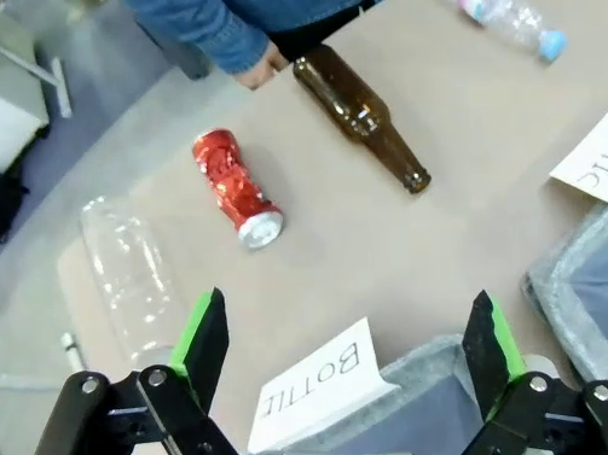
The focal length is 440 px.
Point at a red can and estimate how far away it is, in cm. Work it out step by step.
Position in the image: (238, 187)
Edge pixels: (203, 134), (271, 242)
Size in the image = √((271 − 203)² + (242 − 134)²) = 128 px
Actual size ≈ 13.9 cm
Depth = focal length × actual size ÷ size in the image = 440 × 13.9 ÷ 128 = 47.8 cm
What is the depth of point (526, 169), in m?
0.40
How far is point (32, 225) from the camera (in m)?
1.99
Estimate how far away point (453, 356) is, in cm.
32.7
